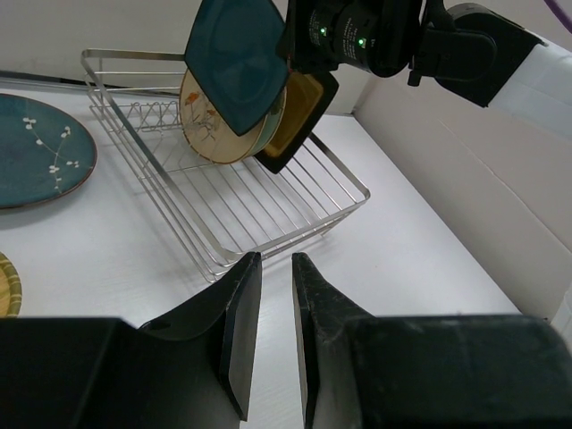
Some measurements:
Prompt: my fingertips and the yellow woven-look plate at 11,286: how far apart? Reply in plain English.
Response: Looks like 33.6cm.

